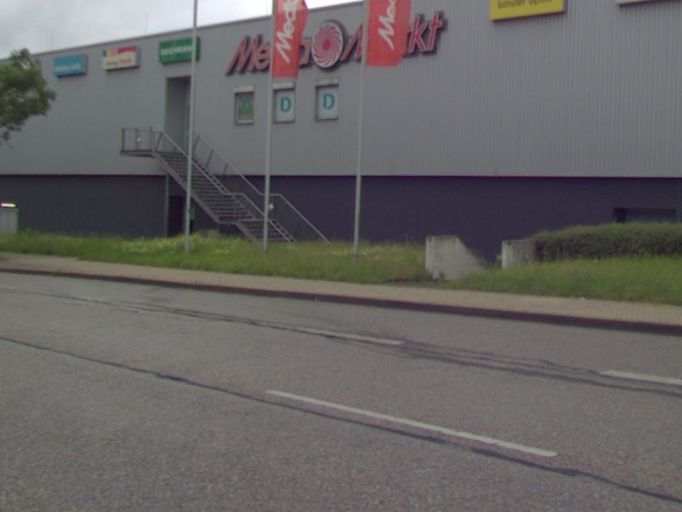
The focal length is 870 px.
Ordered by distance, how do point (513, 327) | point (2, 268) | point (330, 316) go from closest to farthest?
point (513, 327)
point (330, 316)
point (2, 268)

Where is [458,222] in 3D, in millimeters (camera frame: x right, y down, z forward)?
(4422, -1202, 32348)

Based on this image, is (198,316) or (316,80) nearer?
(198,316)

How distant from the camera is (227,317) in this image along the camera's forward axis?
578 inches

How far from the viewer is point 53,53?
169ft

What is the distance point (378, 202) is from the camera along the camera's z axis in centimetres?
3524

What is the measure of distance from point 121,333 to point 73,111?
134 ft

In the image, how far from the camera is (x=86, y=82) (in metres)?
49.3

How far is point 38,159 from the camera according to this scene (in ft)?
174

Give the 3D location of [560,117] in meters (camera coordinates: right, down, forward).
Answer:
(7.50, -4.57, 28.97)

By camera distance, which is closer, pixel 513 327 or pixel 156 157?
pixel 513 327

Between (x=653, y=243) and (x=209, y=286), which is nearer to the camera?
(x=653, y=243)

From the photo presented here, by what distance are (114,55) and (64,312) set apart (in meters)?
34.6

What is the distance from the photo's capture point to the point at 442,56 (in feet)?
106

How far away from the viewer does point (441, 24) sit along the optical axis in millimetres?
32156

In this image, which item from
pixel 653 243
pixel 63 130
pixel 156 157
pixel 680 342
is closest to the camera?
pixel 680 342

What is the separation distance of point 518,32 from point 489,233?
710 cm

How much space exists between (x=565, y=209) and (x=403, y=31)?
11.2 meters

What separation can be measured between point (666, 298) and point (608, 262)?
161 inches

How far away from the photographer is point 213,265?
2409 centimetres

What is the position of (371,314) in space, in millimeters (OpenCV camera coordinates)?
(550, 962, 14972)

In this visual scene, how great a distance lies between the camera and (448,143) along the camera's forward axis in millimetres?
32276

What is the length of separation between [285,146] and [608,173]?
50.9ft
